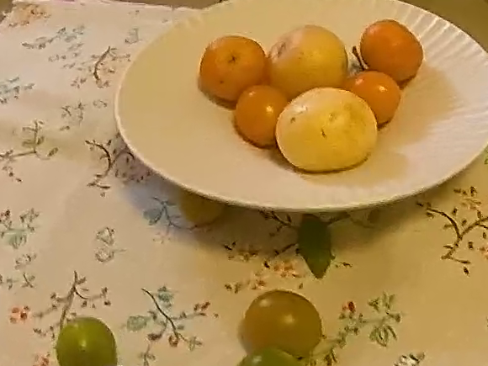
Explaining to a person looking back at the camera: is the orange tomato located at <390, 48> on their left or right relative to the green leaf located at <315, 237>?
Answer:
Left.
If the orange tomato located at <390, 48> and the green leaf located at <315, 237> were swept leftward together in the camera's view, which of the green leaf located at <315, 237> or the orange tomato located at <390, 48> would be at the back, liable to be bumped from behind?
Answer:
The orange tomato.
